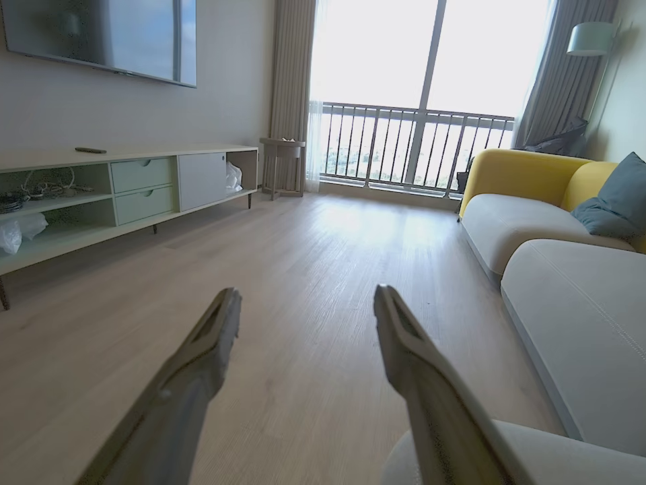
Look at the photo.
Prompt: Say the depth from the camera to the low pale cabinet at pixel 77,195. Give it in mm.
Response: Maybe 1298 mm.

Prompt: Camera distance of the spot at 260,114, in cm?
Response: Close to 326.0 cm.

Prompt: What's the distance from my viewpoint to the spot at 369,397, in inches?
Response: Depth: 36.7 in.

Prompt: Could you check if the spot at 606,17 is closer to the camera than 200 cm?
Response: No.

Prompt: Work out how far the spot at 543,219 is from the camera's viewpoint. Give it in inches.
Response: Somewhere near 65.3 in.

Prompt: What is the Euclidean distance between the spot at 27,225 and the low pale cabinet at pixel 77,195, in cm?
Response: approx 20.6 cm

